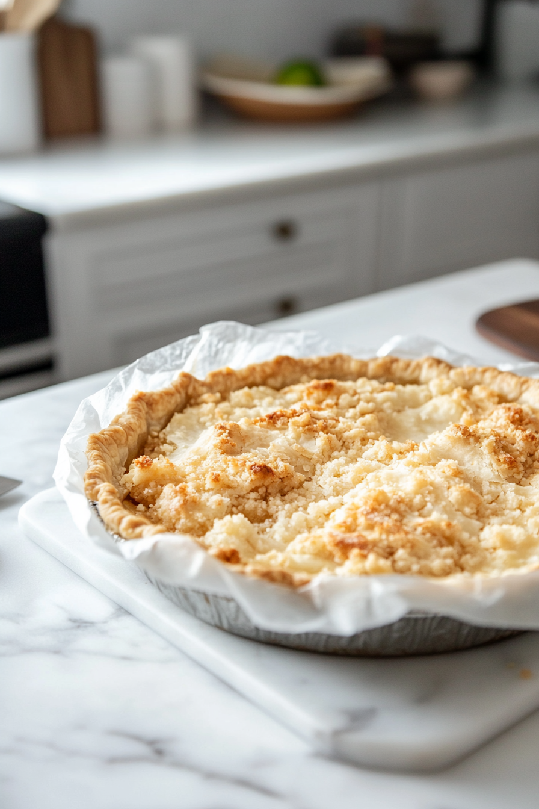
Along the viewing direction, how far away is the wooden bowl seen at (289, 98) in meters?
2.18

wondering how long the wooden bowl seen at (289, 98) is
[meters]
0.31

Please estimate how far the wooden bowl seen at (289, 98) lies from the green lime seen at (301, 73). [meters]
0.05

